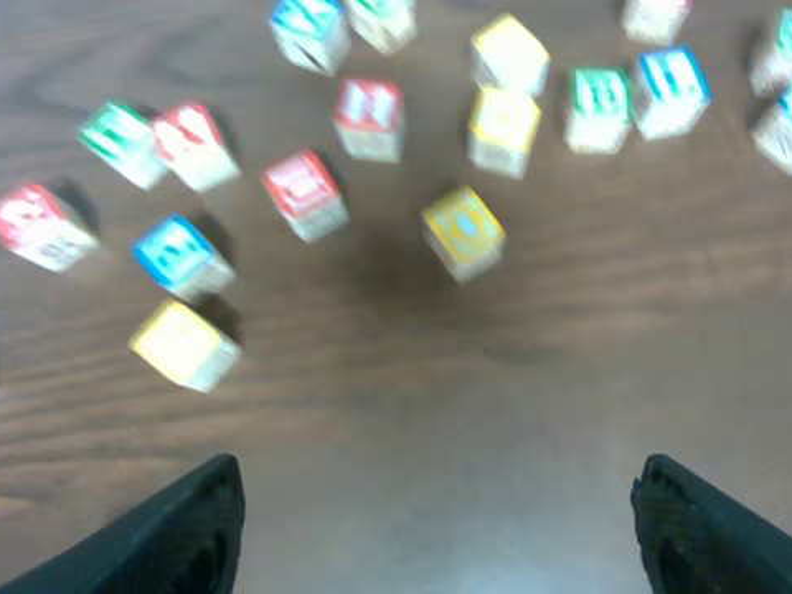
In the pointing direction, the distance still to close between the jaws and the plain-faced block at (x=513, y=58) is 25.9cm.
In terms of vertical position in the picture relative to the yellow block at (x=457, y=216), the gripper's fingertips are further down.
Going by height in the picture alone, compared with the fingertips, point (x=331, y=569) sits lower.
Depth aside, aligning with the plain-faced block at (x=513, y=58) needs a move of 4.5cm right and 6.1cm up.
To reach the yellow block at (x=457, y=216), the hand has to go right.
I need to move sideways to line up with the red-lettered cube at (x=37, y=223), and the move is 20.8cm left.
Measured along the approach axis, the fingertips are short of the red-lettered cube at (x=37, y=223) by 19.6cm.
